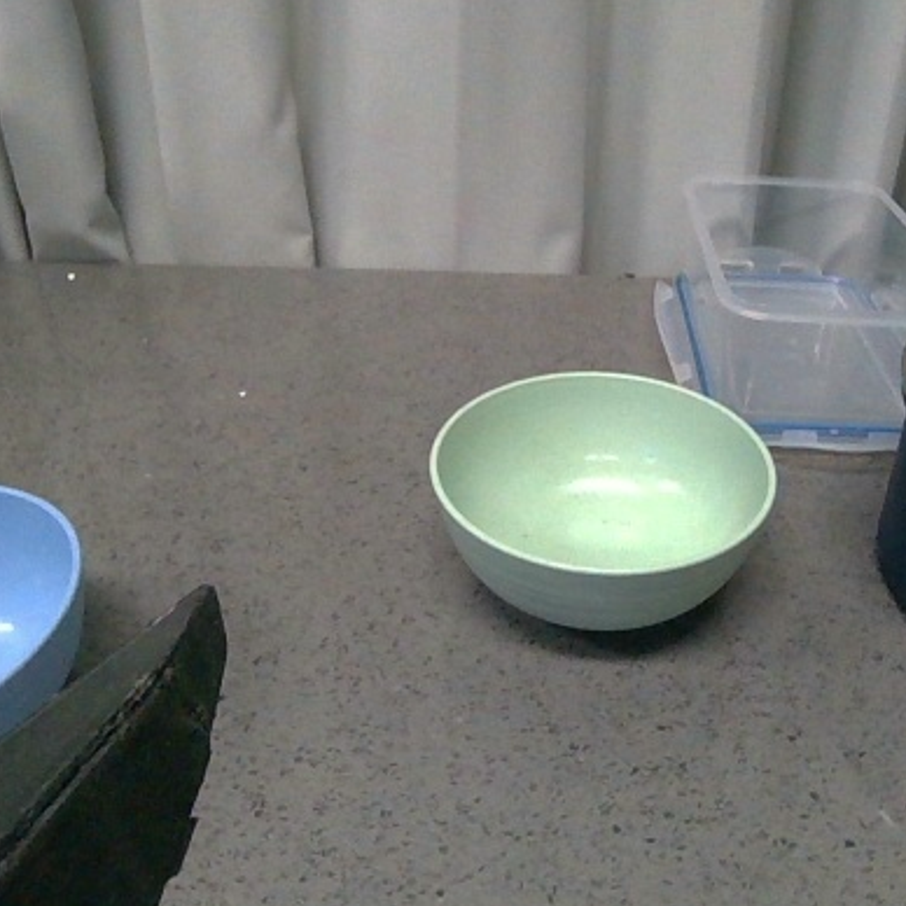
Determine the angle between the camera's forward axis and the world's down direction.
roughly 57 degrees
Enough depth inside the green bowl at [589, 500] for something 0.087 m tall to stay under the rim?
no
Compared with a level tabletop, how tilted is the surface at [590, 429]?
roughly 65 degrees
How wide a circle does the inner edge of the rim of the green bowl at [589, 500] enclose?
roughly 0.132 m
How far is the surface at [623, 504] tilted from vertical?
roughly 58 degrees
